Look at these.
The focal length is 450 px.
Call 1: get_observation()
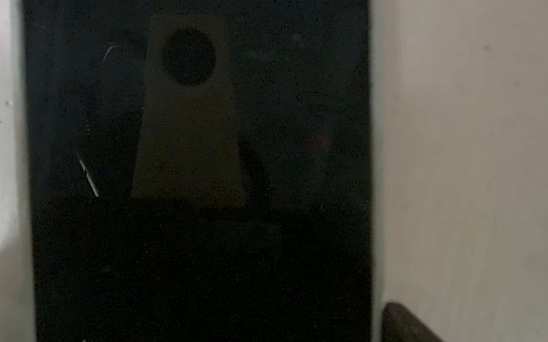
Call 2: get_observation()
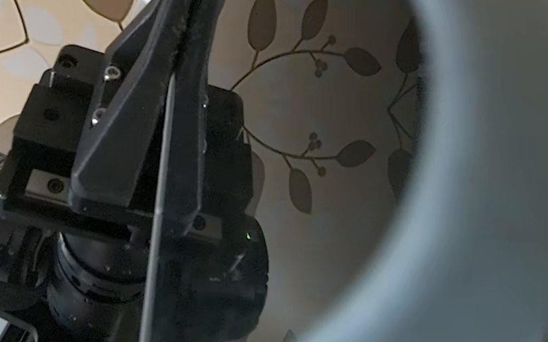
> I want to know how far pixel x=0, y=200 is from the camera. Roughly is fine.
Looks like 0.14 meters.
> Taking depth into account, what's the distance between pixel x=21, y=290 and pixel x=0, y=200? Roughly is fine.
Close to 0.09 meters.
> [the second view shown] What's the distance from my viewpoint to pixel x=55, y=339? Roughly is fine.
0.22 meters from the camera.
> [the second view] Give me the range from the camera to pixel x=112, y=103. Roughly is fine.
Depth: 0.13 meters.
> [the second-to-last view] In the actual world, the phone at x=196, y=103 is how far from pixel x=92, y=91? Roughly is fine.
Estimated: 0.02 meters.
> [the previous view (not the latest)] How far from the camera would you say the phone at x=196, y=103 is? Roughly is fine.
Depth: 0.09 meters.
